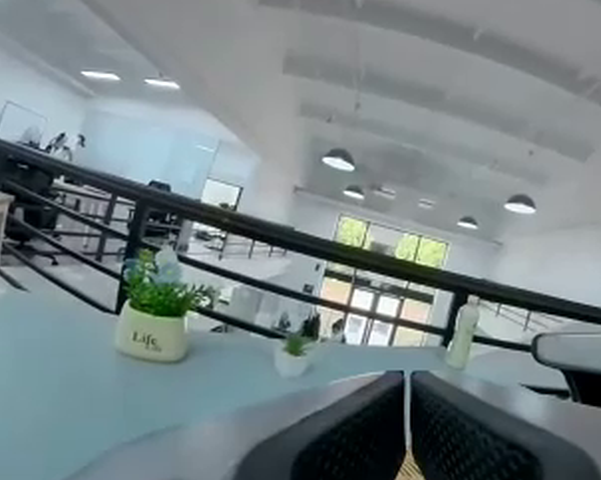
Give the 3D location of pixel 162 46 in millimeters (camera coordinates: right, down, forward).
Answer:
(-1477, -1846, 2730)

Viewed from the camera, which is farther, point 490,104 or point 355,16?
point 490,104

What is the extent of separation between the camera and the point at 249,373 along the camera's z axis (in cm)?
55.0

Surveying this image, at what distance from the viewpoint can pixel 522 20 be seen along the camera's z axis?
2.116m

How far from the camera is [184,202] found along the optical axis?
129.4cm

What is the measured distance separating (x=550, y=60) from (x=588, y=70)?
0.495 metres

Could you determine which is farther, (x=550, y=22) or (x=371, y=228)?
(x=371, y=228)

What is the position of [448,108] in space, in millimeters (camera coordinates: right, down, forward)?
(2252, -2125, 4103)

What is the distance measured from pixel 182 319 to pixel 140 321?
0.232ft

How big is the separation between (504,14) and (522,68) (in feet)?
2.553

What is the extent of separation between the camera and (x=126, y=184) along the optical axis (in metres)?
1.399

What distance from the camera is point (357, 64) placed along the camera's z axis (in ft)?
13.987

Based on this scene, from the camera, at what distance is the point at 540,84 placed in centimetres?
280.8

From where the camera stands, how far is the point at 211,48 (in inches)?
131.75

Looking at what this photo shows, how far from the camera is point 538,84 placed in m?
2.826

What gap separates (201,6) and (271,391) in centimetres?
376.4

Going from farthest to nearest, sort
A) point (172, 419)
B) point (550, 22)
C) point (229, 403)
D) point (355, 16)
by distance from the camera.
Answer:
point (355, 16)
point (550, 22)
point (229, 403)
point (172, 419)

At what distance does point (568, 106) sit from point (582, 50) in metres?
1.136

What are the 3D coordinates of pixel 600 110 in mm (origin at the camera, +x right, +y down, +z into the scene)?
(3920, -1806, 2527)

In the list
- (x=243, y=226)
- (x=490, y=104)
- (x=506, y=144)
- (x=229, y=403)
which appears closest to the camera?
(x=229, y=403)

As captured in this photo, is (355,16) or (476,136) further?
(476,136)

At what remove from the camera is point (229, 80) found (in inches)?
157.03

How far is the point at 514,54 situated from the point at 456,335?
3.738m
